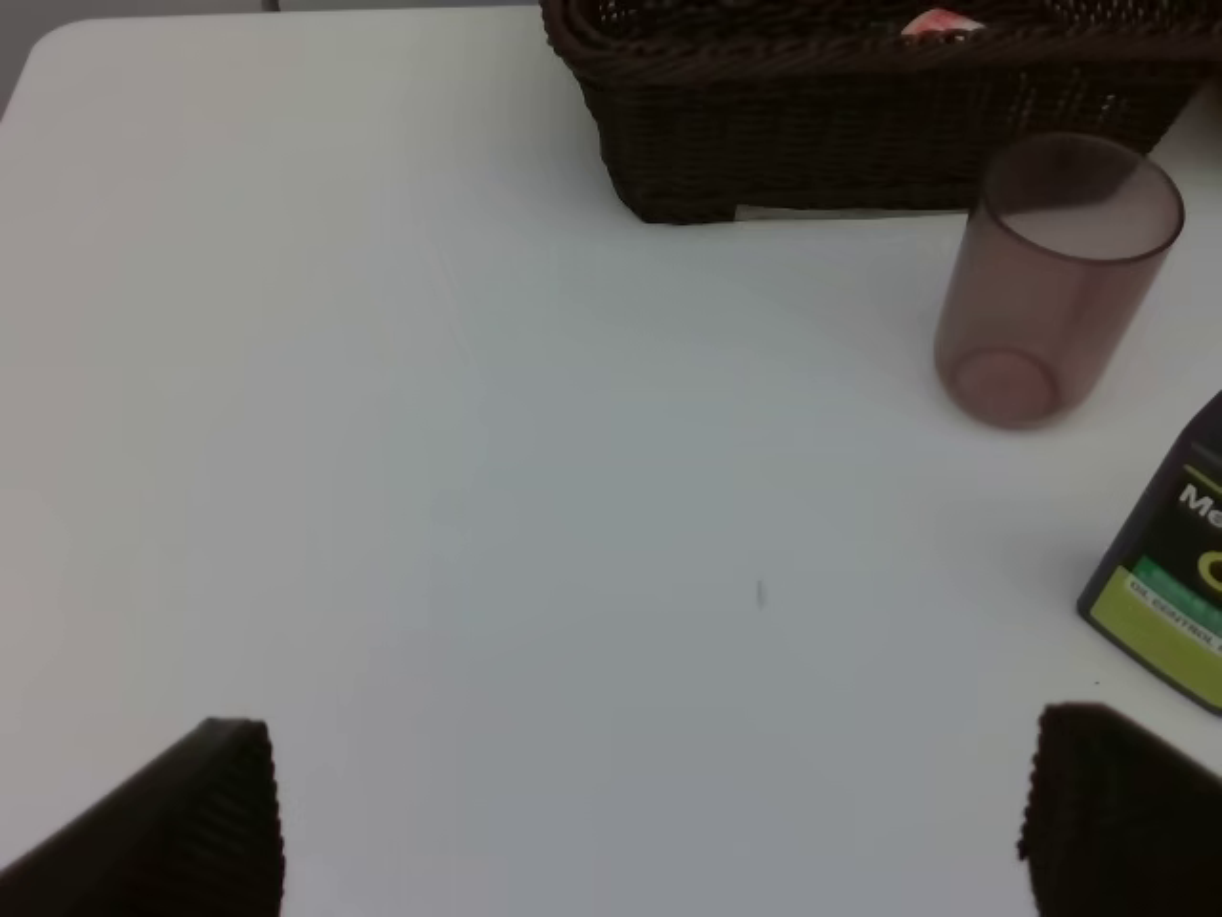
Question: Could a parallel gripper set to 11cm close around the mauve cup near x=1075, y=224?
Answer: yes

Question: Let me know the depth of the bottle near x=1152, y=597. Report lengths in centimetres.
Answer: About 38.3cm from the camera.

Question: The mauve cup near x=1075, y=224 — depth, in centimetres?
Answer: 43.9cm, roughly.

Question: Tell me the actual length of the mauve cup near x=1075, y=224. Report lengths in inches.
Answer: Around 4.5in long.

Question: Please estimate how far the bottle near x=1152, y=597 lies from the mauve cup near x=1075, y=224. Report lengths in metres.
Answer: 0.143m

